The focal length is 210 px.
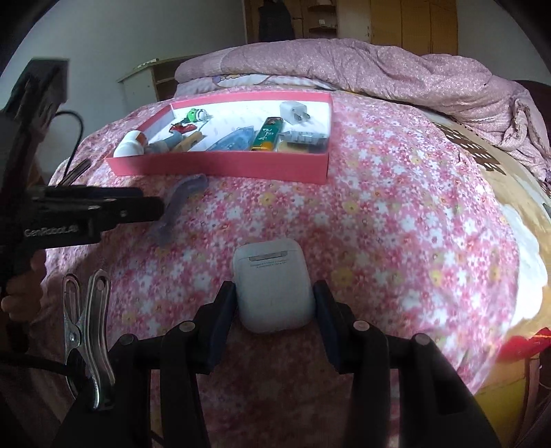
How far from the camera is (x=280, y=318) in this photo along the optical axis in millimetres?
102

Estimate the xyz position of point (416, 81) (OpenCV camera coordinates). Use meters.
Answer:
(0.417, -0.444, 0.403)

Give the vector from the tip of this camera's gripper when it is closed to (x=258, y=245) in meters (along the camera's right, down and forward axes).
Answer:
(-0.011, -0.028, -0.005)

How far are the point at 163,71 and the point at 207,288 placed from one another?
166.2 centimetres

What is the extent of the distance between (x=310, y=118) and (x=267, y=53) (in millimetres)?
660

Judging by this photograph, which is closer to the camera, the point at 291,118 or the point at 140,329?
the point at 140,329

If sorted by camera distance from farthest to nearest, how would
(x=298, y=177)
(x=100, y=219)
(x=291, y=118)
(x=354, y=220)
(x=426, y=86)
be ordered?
(x=426, y=86), (x=291, y=118), (x=298, y=177), (x=354, y=220), (x=100, y=219)

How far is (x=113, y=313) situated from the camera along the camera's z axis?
0.118 m

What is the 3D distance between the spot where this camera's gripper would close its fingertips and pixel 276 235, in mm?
40

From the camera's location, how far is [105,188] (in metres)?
0.143

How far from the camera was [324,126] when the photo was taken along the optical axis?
0.241 m

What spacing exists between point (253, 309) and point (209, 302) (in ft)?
0.125

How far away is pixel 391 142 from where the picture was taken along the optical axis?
0.188 metres

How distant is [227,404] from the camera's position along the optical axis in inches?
3.32

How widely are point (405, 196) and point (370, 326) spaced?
122 millimetres

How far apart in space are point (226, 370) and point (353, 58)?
86.7 centimetres

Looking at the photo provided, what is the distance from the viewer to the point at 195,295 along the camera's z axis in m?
0.128

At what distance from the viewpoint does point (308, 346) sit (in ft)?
0.337

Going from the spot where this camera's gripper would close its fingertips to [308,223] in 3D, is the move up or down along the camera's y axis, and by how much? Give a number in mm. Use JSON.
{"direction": "up", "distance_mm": 43}

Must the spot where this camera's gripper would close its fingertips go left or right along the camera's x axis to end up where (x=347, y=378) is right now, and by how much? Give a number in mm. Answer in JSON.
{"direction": "right", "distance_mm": 36}

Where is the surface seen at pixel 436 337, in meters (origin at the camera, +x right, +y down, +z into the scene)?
(0.095, 0.063, 0.087)

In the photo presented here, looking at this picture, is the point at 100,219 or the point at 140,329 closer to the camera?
the point at 100,219

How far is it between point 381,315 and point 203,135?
10.74 inches

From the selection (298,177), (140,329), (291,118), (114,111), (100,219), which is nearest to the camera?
(100,219)

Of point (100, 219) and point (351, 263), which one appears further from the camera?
point (351, 263)

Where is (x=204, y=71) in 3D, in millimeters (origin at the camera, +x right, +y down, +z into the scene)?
(-305, -682, 675)

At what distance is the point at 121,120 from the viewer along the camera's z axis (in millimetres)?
427
